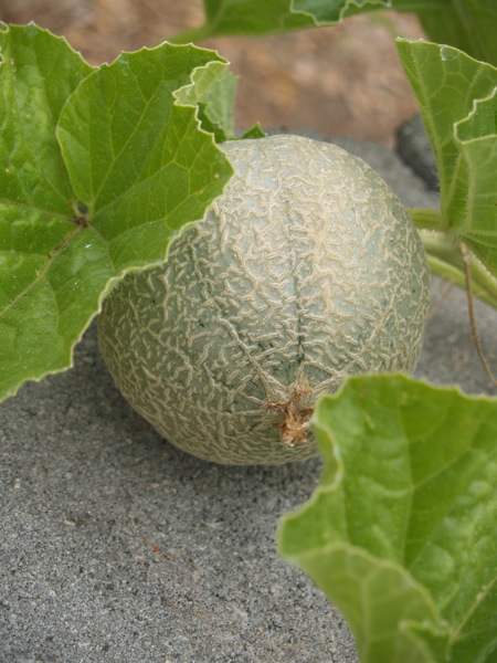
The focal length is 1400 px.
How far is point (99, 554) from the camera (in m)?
0.561
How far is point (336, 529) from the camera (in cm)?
44.8
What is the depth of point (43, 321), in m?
0.530
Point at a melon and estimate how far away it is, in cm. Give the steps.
Position in the image: (271, 304)
Edges: (151, 423), (387, 188)
Span in the image = √((387 − 151)² + (423 − 188)²) = 333 px
Real span ≈ 13.0 cm
Distance from the camera = focal length × real span / span in the image = 1400 × 13.0 / 333 = 54.7 cm
